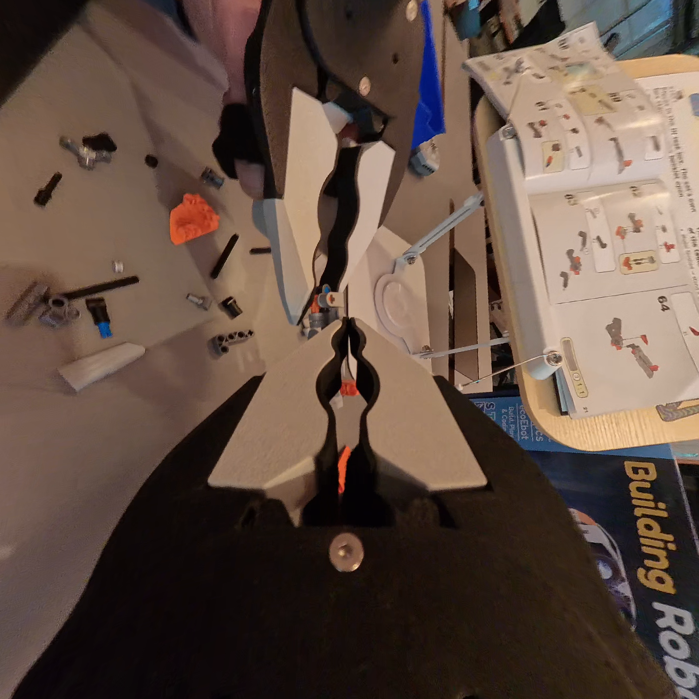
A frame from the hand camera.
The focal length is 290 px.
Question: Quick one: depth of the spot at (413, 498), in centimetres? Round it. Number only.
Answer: 7

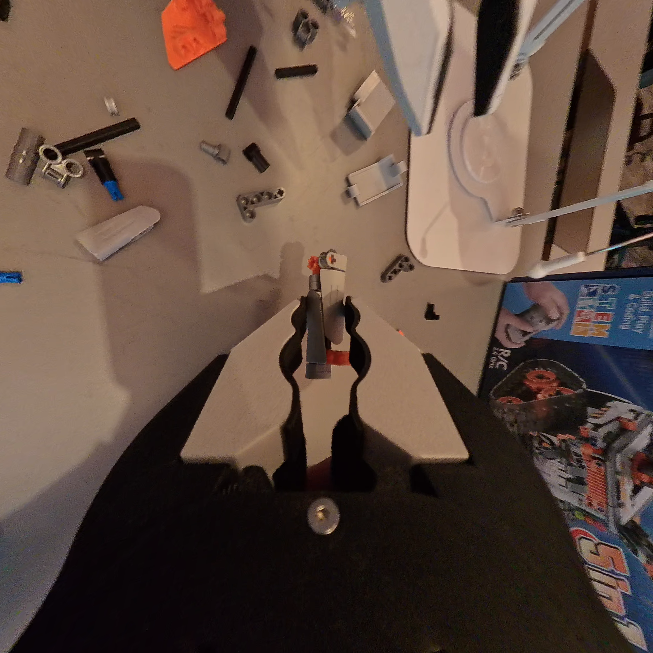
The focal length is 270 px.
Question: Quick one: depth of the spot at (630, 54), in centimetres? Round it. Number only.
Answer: 40

